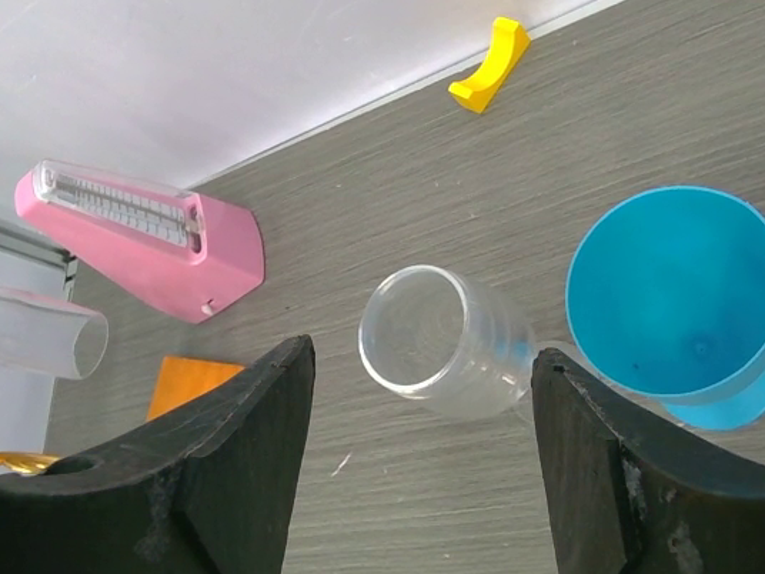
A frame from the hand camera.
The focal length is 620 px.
> Which half of the picture would contain the blue goblet at (680, 296), right or left, after a flip that keeps the top and bottom edges where they are?
A) right
B) left
B
> Suppose a hand presses on the camera-view left side of the blue goblet at (680, 296) and shoves it sideways; will the blue goblet at (680, 296) go away from the gripper or toward the gripper?
A) away from the gripper
B) toward the gripper
A
